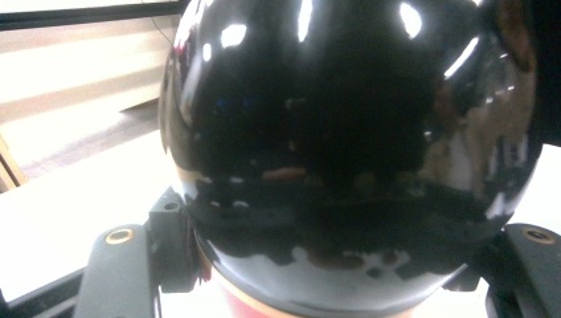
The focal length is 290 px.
Q: Compute the depth of the bottle at (343, 133) in camera coordinates. Use centimeters. Answer in JSON.
A: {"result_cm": 5.1}
Q: Compute the depth of the point at (360, 65) in camera coordinates. Use centimeters. Answer in JSON.
A: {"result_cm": 4.7}
Q: Compute the depth of the point at (62, 285) in camera coordinates. Use centimeters. Answer in JSON.
A: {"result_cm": 6.4}
Q: Compute the depth of the point at (78, 149) in camera coordinates. Use centimeters. Answer in JSON.
A: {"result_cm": 147.3}
Q: Compute the depth of the point at (70, 208) in camera coordinates. Use centimeters. Answer in JSON.
A: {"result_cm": 24.8}
Q: Compute the depth of the point at (99, 122) in camera coordinates. Use centimeters. Answer in JSON.
A: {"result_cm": 137.5}
Q: Compared with the point at (93, 147), is the point at (94, 167) closer to the camera? Answer in JSON.
A: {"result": true}
Q: What's the length of the vector from the point at (62, 285) to the point at (360, 65)? Use centimeters. Answer in JSON.
A: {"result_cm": 7.8}
